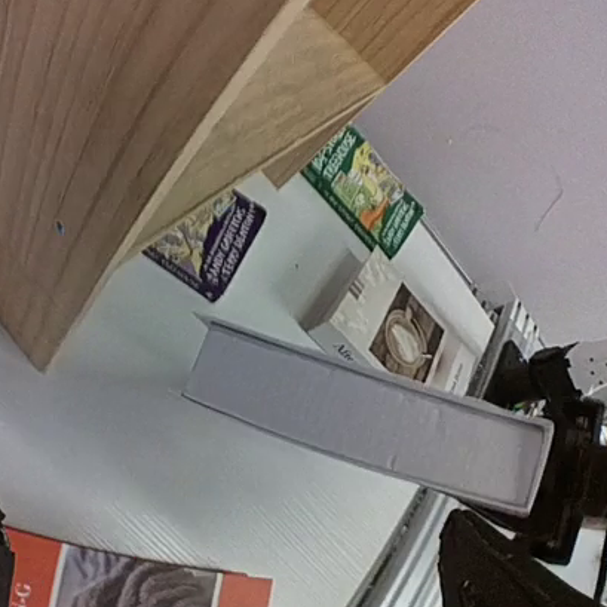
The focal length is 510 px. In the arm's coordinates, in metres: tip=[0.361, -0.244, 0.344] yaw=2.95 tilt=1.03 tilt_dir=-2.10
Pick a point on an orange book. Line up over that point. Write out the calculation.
Orange book: pixel (76, 598)
Going straight down, the gripper lands at: (30, 530)
Gap right in the picture ≈ 0.037 m
Gap up in the picture ≈ -0.050 m
Picture right, in the arm's axes = (cos(yaw), sin(yaw)) = (cos(2.95), sin(2.95)) = (-0.982, 0.190)
Picture up, in the arm's axes = (-sin(yaw), cos(yaw)) = (-0.190, -0.982)
Move = gap right × picture right + gap up × picture up = 0.037 × (-0.982, 0.190) + (-0.050) × (-0.190, -0.982) = (-0.027, 0.056) m
New position = tip + move = (0.361, -0.244) + (-0.027, 0.056) = (0.334, -0.188) m
Distance to move = √((-0.027)² + 0.056²) = 0.062 m
Lined up before the move (within 0.02 m)? 0.062 ≥ 0.02, so no
